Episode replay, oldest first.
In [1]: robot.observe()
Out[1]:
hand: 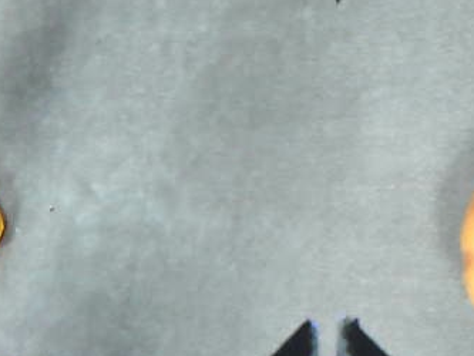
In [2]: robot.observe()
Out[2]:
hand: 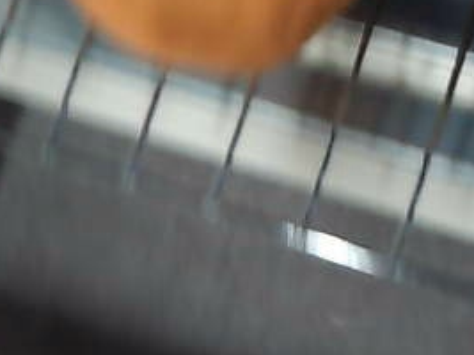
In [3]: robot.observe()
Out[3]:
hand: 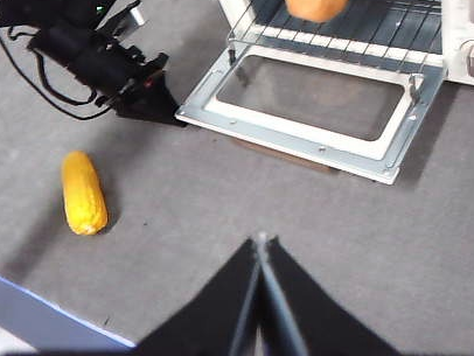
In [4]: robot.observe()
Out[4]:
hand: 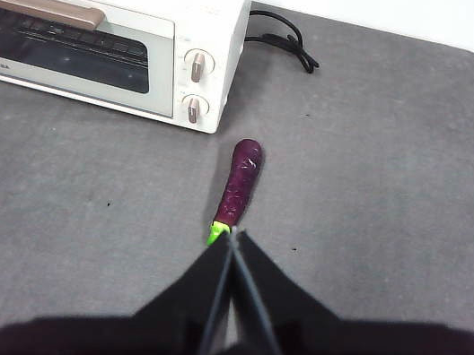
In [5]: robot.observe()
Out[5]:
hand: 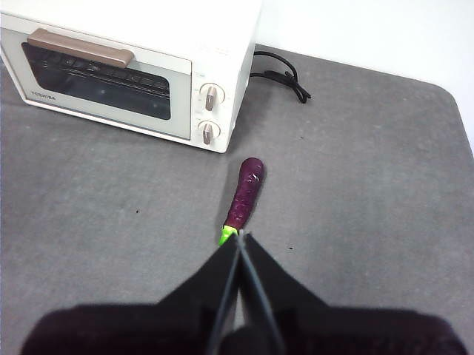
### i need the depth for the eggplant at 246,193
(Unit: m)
0.533

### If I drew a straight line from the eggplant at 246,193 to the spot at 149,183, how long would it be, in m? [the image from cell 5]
0.163

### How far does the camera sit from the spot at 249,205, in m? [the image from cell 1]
0.417

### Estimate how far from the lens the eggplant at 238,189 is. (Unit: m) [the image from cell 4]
0.530

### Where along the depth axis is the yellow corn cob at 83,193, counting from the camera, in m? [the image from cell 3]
0.656

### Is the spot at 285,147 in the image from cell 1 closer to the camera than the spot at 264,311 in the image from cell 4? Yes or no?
No.

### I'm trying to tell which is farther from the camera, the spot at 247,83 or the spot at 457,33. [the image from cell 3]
spot at 247,83

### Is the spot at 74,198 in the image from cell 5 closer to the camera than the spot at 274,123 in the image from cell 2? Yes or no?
No.

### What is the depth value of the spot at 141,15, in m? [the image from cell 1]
0.516

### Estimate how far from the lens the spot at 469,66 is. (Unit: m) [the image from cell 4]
0.825

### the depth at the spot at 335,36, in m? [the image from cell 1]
0.403

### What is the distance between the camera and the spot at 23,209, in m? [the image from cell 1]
0.554

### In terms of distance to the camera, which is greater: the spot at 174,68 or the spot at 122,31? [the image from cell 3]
spot at 174,68

